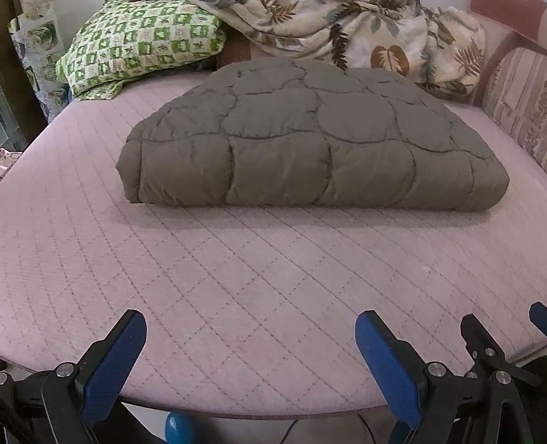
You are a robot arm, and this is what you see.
Checking the point at [296, 170] against the point at [276, 211], the farther from the camera turns out to be the point at [276, 211].
In the depth comparison of the point at [169, 251] and the point at [170, 332], the closer one is the point at [170, 332].
distance from the point at [296, 170] to the point at [153, 184] is roughly 15 cm
The scene depth at the point at [378, 115] is 28 cm.
The point at [153, 184] has a depth from the camera of 26 cm.
The scene depth at the point at [294, 118] is 26 cm.
